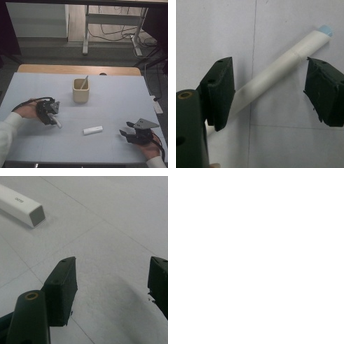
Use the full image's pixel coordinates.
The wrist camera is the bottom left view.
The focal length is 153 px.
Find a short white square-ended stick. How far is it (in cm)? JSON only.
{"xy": [7, 200], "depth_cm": 15.0}
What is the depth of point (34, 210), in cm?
14.5
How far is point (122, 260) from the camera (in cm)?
14.0
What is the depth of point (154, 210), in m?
0.184
